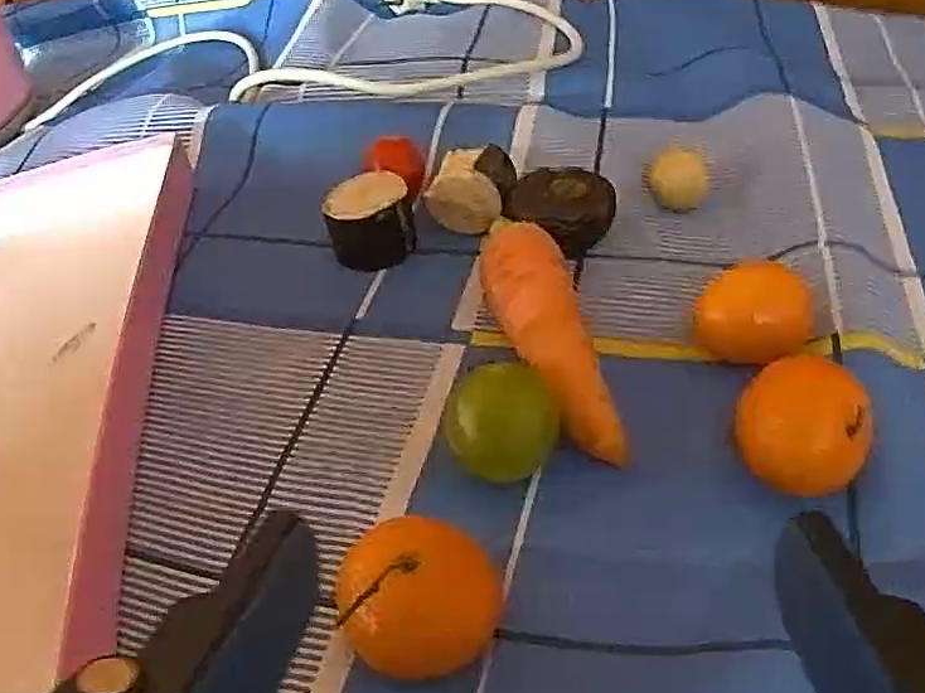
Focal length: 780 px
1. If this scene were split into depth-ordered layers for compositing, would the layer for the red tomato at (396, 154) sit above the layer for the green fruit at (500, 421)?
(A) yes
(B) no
B
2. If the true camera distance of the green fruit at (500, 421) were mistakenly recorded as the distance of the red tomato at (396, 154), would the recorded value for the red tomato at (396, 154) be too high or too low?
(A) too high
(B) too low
B
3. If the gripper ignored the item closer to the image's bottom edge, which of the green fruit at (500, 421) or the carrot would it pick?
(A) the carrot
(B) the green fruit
A
